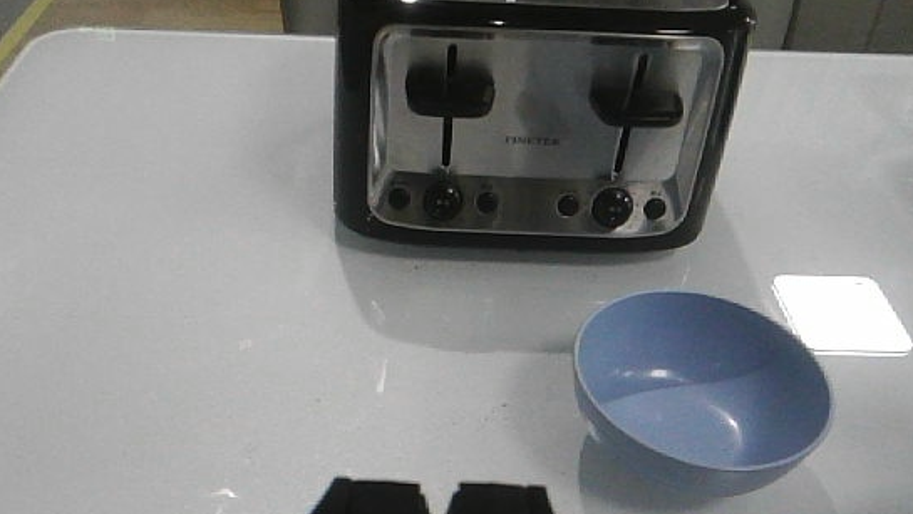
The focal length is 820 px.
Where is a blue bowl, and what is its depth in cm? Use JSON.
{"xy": [704, 395], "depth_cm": 49.4}
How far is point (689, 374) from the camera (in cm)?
49.8
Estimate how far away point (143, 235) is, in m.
0.602
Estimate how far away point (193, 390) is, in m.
0.492
